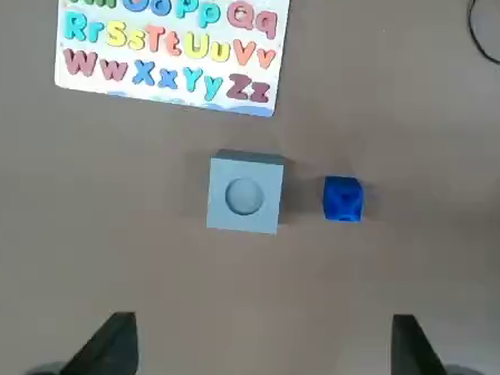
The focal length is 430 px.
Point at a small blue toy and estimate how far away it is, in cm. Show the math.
Location: (343, 200)
Edge pixels: (323, 199), (363, 199)
Size in pixels = 363 − 323 = 40 px
True size ≈ 5.1 cm
Distance from the camera = focal length × true size / size in pixels = 430 × 5.1 / 40 = 54.8 cm
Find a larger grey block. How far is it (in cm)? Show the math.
Location: (246, 193)
Edge pixels: (209, 188), (280, 194)
Size in pixels = √((280 − 209)² + (194 − 188)²) = 71 px
True size ≈ 8.9 cm
Distance from the camera = focal length × true size / size in pixels = 430 × 8.9 / 71 = 53.9 cm
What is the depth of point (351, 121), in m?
0.603
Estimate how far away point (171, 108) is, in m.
0.596
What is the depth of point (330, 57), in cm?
58.4
